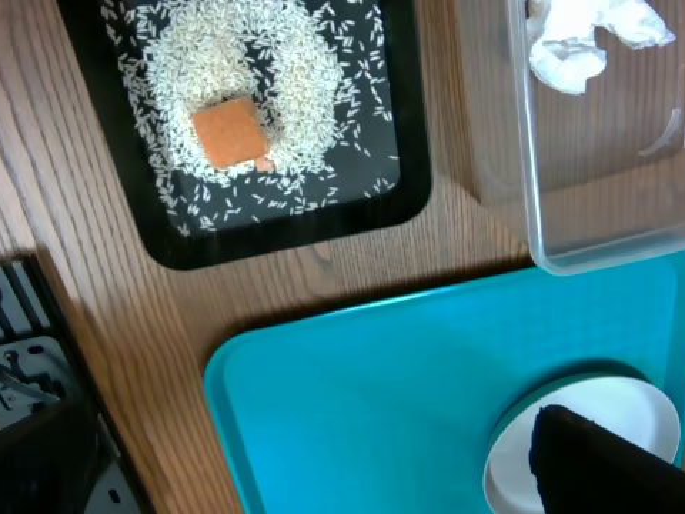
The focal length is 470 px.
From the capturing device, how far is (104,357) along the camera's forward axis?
348 millimetres

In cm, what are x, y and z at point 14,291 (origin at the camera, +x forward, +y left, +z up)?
(30.0, 22.3, -2.4)

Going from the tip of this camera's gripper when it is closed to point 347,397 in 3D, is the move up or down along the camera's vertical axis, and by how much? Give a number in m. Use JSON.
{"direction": "down", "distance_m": 0.085}

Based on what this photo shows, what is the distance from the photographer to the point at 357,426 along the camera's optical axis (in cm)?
40.6

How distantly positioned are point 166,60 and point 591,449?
11.52 inches

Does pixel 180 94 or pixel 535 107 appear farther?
pixel 535 107

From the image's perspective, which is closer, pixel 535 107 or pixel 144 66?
pixel 144 66

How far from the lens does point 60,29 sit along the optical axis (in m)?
0.268

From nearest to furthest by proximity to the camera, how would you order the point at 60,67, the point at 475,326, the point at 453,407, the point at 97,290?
1. the point at 60,67
2. the point at 97,290
3. the point at 475,326
4. the point at 453,407

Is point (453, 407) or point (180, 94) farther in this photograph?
point (453, 407)

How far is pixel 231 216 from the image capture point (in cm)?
32.2

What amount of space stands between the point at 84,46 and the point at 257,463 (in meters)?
0.346

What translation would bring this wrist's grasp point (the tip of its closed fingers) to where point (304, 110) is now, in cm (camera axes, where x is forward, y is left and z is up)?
(20.8, 1.8, 13.0)

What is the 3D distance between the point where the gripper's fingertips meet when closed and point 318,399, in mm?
307

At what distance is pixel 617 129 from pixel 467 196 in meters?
0.118

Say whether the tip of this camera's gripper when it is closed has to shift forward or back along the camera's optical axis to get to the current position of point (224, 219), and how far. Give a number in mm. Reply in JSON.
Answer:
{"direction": "forward", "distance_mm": 227}

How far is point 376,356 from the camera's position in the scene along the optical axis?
383mm

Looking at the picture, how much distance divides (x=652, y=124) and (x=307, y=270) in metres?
0.274

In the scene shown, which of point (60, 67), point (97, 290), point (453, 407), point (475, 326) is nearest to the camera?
point (60, 67)

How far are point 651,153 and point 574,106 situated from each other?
3.00 inches

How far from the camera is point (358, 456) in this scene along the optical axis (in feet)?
1.371

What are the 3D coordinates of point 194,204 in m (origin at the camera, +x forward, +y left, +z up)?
(0.314, 0.102, 0.036)

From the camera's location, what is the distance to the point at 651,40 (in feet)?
0.915

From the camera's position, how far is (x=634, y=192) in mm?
367

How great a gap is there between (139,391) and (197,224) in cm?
15.2

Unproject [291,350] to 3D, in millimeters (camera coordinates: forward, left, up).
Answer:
(369, 41, -75)

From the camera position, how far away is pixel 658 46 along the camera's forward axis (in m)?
0.330
